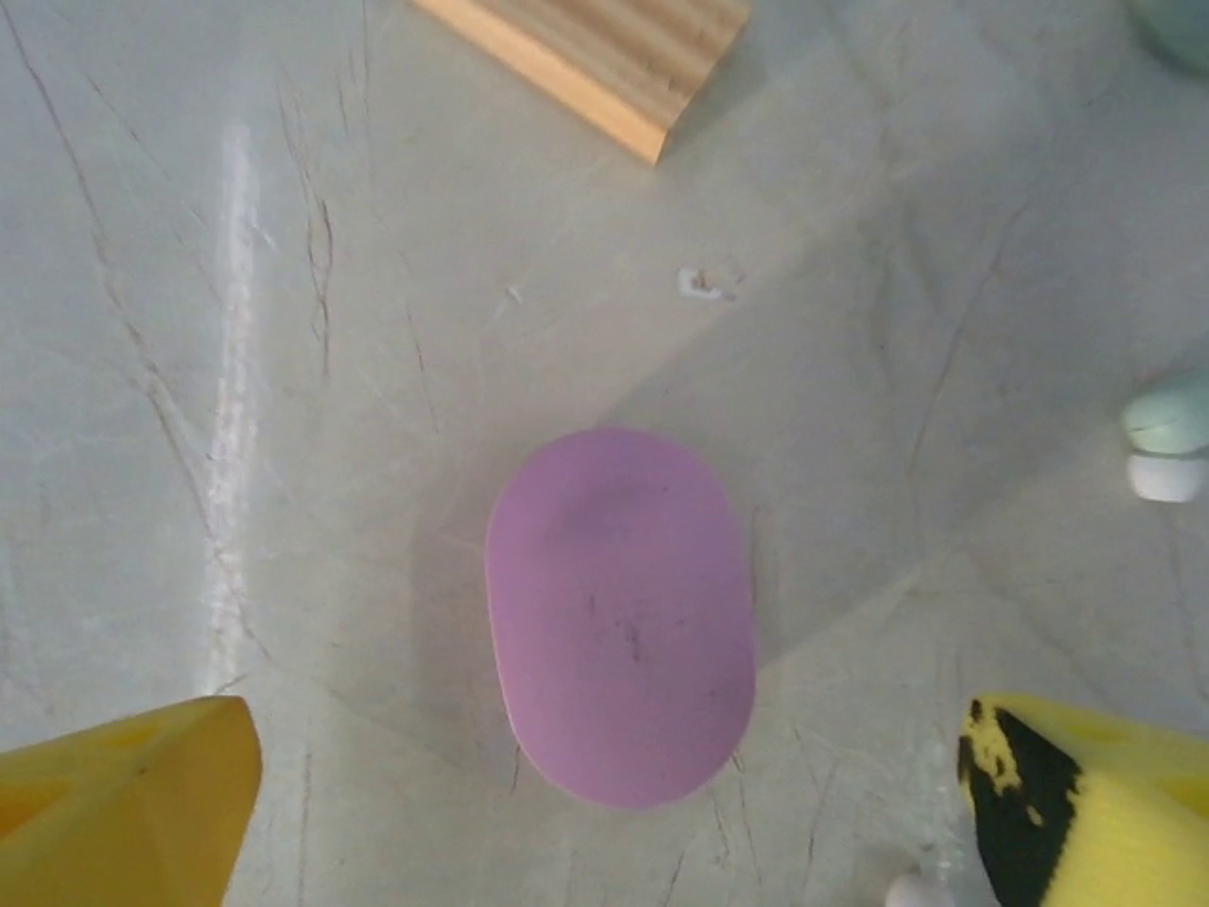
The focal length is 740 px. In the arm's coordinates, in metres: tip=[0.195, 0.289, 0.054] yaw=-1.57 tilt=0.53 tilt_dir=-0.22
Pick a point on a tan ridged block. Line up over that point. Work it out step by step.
Tan ridged block: pixel (595, 57)
Where the gripper would land: (586, 686)
Offset right in the image ~ 0.003 m
Offset up in the image ~ 0.106 m
Image right, in the arm's axes = (cos(yaw), sin(yaw)) = (cos(-1.57), sin(-1.57)) = (0.001, -1.000)
Image up, in the arm's axes = (-sin(yaw), cos(yaw)) = (1.000, 0.001)
Move = offset right * image right + offset up * image up = 0.003 * (0.001, -1.000) + 0.106 * (1.000, 0.001) = (0.106, -0.003) m
Goal = tip + move = (0.195, 0.289) + (0.106, -0.003) = (0.301, 0.286) m
Length of the move = sqrt(0.106**2 + (-0.003)**2) = 0.106 m
Lined up to begin with (within 0.02 m)? 0.106 >= 0.02, so no
